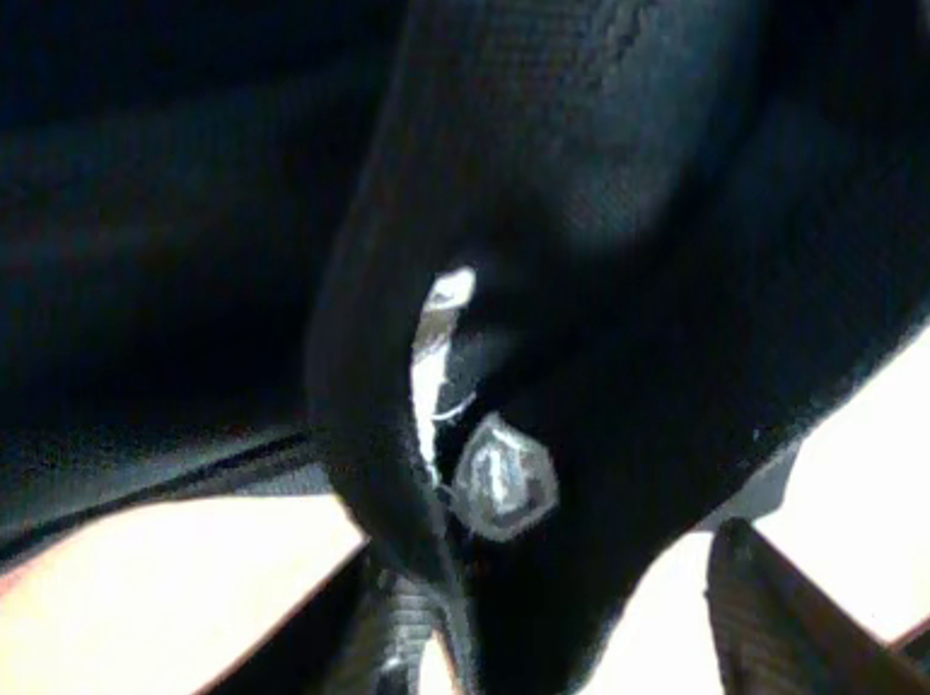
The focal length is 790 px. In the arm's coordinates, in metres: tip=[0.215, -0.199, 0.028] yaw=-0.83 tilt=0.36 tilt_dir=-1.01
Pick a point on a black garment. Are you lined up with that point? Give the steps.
Black garment: pixel (216, 85)
Spot straight below the gripper: (526, 481)
Gap right in the picture ≈ -0.030 m
Gap up in the picture ≈ 0.050 m
Picture right, in the arm's axes = (cos(yaw), sin(yaw)) = (cos(-0.83), sin(-0.83)) = (0.675, -0.738)
Picture up, in the arm's axes = (-sin(yaw), cos(yaw)) = (0.738, 0.675)
Move = gap right × picture right + gap up × picture up = -0.030 × (0.675, -0.738) + 0.050 × (0.738, 0.675) = (0.017, 0.056) m
Goal = tip + move = (0.215, -0.199) + (0.017, 0.056) = (0.232, -0.143) m
Distance to move = √(0.017² + 0.056²) = 0.059 m
Lined up (within 0.02 m)? 0.059 ≥ 0.02, so no
